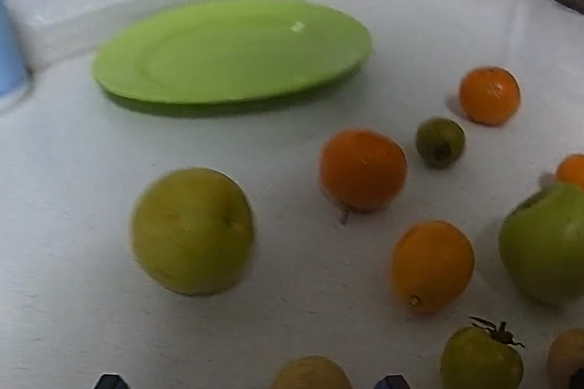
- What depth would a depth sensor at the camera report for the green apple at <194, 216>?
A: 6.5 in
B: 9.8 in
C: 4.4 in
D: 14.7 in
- A: 6.5 in
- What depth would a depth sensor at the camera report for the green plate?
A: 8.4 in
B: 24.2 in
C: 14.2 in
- C: 14.2 in
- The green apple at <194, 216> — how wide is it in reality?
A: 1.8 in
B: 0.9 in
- A: 1.8 in
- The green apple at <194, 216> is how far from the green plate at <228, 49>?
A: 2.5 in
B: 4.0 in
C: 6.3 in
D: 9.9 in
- D: 9.9 in
